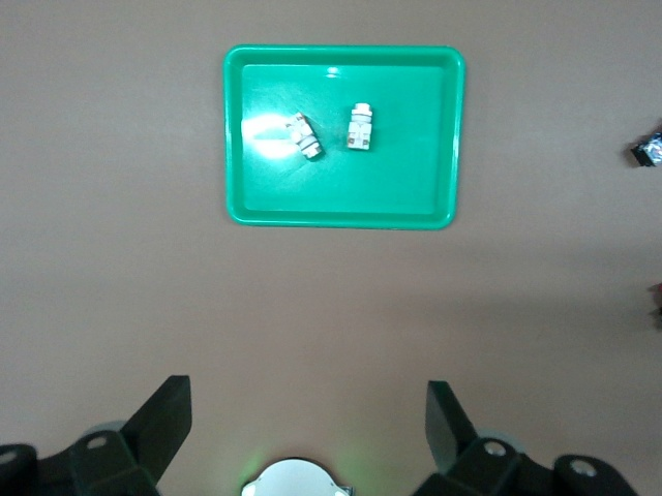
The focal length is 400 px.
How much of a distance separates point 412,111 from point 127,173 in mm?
441

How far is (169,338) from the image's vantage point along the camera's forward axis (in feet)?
2.17

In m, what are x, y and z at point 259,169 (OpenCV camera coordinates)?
(-0.114, -0.125, 0.608)

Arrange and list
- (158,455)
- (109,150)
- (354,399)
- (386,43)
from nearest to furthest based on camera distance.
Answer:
(158,455), (386,43), (109,150), (354,399)

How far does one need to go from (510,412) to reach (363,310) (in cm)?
30.7

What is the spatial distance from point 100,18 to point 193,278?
40.3 cm

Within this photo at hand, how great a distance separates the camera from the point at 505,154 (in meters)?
0.59

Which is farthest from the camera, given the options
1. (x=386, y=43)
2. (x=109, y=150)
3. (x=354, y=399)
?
(x=354, y=399)

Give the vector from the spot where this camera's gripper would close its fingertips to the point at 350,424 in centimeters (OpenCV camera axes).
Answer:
(3.7, 23.2, 51.9)

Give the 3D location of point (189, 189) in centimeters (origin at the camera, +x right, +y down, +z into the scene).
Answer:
(-22.3, -9.7, 61.6)

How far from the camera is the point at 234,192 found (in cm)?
60.0

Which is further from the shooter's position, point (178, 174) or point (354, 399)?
point (354, 399)

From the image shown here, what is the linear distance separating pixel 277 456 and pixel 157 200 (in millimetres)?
478

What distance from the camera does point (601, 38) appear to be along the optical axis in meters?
0.56

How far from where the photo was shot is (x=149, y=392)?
0.68m

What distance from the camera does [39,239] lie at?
63.7 cm

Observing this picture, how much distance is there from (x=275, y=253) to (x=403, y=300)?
8.51 inches

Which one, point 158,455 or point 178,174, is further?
point 178,174

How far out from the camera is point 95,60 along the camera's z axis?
585mm

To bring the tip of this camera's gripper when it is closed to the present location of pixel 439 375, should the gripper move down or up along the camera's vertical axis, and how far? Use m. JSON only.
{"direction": "down", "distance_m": 0.142}

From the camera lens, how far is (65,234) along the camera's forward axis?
2.083 ft

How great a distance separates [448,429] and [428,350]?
558 mm

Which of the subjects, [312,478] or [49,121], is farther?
[312,478]

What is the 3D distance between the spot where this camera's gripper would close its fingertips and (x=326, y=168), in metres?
0.48

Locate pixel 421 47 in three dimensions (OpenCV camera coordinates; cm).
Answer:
(12.0, -28.3, 54.8)

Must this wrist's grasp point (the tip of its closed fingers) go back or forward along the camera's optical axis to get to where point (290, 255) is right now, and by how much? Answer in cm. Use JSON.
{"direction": "forward", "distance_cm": 46.7}

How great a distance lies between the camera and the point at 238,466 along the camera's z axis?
2.314ft
